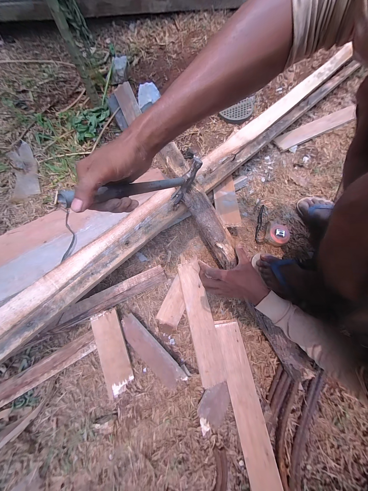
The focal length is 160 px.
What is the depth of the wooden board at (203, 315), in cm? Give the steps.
Endpoints: (183, 257), (211, 387)
Physical span ≈ 40.6 cm
Span in pixels = sqrt((211 - 183)^2 + (387 - 257)^2) = 133 px
Depth = focal length * physical span / span in pixels = 160 * 40.6 / 133 = 48.8 cm
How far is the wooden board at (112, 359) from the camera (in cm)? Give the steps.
Endpoints: (102, 312), (122, 392)
Physical span ≈ 24.1 cm
Span in pixels = sqrt((122 - 102)^2 + (392 - 312)^2) = 82 px
Depth = focal length * physical span / span in pixels = 160 * 24.1 / 82 = 47.0 cm
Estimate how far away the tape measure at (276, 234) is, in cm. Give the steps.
Endpoints: (265, 234), (290, 234)
Physical span ≈ 8.8 cm
Span in pixels = 290 - 265 = 25 px
Depth = focal length * physical span / span in pixels = 160 * 8.8 / 25 = 56.3 cm
